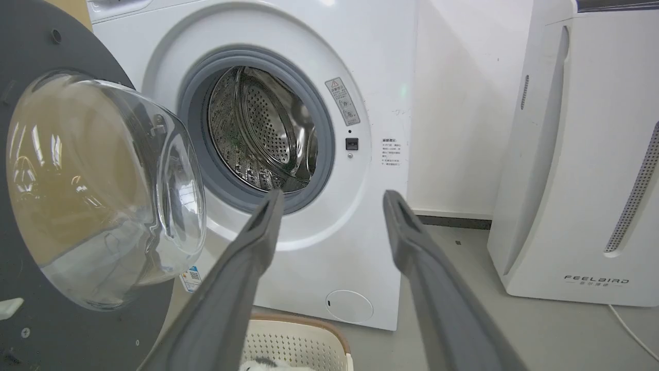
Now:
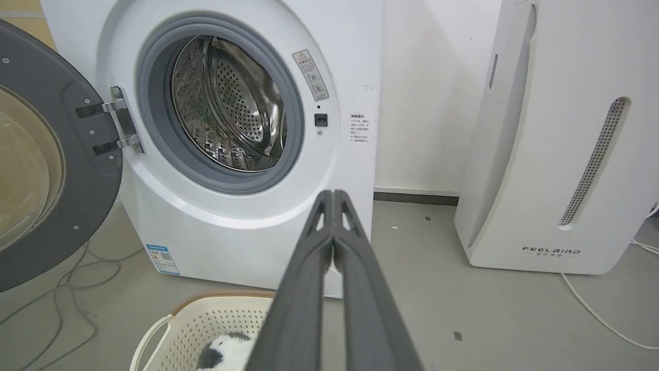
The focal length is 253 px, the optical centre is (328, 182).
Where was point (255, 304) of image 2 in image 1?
[282, 329]
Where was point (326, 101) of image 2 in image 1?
[357, 125]
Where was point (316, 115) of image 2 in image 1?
[347, 139]
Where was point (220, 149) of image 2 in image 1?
[249, 171]
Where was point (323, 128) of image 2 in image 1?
[354, 151]
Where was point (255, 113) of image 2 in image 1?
[283, 136]
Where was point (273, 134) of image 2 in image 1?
[299, 156]
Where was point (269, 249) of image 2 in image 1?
[296, 271]
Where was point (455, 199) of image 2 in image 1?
[487, 222]
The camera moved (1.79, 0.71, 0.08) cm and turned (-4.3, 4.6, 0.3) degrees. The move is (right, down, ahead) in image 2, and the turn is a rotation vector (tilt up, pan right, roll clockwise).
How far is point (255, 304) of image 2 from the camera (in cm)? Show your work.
Match in image 1: (282, 329)
Lens distortion: small
Without the rotation = (282, 329) rotated by (4.3, -4.6, -0.3) degrees = (264, 307)
Disparity in x = 264 - 255 = 9 px, too small to triangulate
Depth: about 52.9 cm
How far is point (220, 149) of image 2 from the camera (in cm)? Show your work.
Match in image 1: (249, 171)
Lens distortion: small
Without the rotation = (249, 171) rotated by (4.3, -4.6, -0.3) degrees = (225, 152)
Disparity in x = 225 - 220 = 5 px, too small to triangulate
Depth: about 81.0 cm
